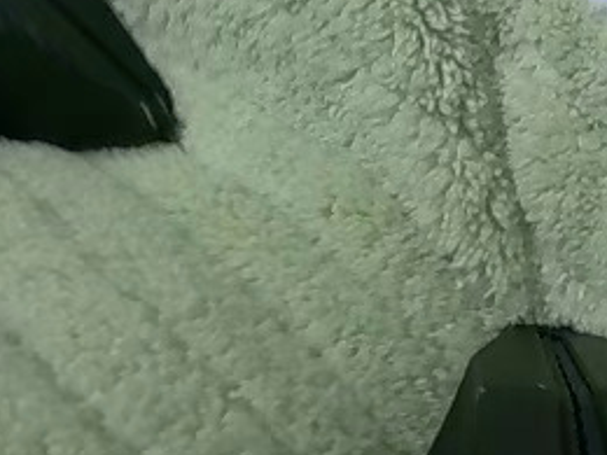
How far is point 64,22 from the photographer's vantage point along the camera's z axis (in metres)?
0.107

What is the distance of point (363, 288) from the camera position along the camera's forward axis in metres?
0.088

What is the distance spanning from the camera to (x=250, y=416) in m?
0.076

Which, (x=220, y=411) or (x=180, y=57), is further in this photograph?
(x=180, y=57)

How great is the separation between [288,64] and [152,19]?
1.9 cm

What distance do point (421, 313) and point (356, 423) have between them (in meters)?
0.013

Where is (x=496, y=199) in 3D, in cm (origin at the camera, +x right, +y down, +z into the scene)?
(1.8, -0.3, 8.7)

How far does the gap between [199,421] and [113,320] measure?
0.012 m

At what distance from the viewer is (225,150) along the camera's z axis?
100 mm

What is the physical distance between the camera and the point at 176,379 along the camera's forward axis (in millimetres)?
76

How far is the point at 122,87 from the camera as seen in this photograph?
0.103 m

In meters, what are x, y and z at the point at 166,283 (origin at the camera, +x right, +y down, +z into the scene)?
(-0.012, 0.005, 0.085)

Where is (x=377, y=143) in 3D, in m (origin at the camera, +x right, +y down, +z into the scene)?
(0.007, -0.008, 0.092)

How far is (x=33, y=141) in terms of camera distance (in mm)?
109

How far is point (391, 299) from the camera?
87 mm

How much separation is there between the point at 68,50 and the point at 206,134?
0.018 m

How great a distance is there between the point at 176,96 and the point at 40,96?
15 millimetres

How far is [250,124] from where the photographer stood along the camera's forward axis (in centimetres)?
9.9
